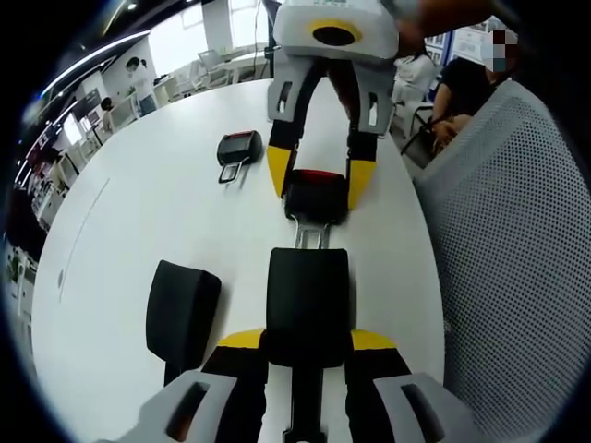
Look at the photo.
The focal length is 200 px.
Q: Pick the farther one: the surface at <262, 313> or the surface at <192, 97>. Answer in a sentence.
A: Out of the surface at <262, 313> and the surface at <192, 97>, the one further from the camera is the surface at <192, 97>.
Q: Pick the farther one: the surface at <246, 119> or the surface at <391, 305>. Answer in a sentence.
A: Out of the surface at <246, 119> and the surface at <391, 305>, the one further from the camera is the surface at <246, 119>.
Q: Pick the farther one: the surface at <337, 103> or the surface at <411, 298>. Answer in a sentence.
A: Out of the surface at <337, 103> and the surface at <411, 298>, the one further from the camera is the surface at <337, 103>.
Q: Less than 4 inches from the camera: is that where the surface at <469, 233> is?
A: No.
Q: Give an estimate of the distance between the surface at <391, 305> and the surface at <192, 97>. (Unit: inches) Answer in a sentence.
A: Measured in 3D, the distance from the surface at <391, 305> to the surface at <192, 97> is 29.7 inches.
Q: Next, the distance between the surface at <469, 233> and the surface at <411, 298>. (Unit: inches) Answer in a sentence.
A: In the real scene, the surface at <469, 233> and the surface at <411, 298> are separated by 3.5 inches, point to point.
